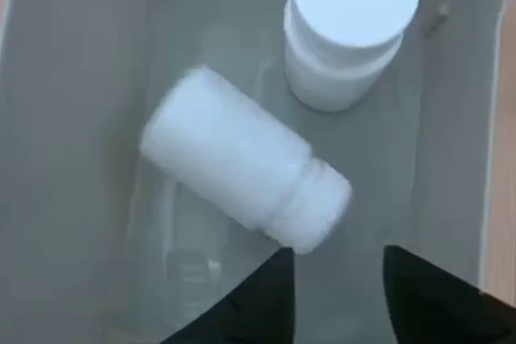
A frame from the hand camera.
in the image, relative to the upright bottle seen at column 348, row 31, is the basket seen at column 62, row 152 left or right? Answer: left
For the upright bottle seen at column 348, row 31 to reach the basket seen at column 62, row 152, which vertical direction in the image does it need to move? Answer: down
